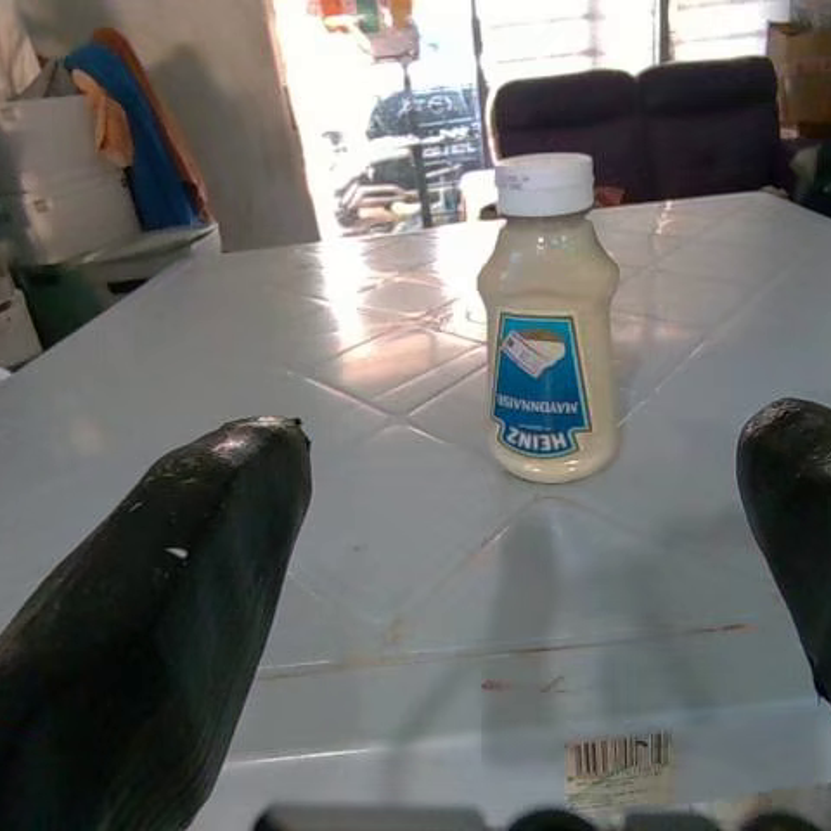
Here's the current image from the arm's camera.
Which is narrower when measured in real life, the white cap @ (541,182) or the bottle? -> the white cap
The white cap @ (541,182) needs to end up where the bottle @ (547,277) is; how far left/right, up/down and forward/back should it go by the camera's axes? -> right 0.3 cm, down 3.5 cm, forward 0.8 cm
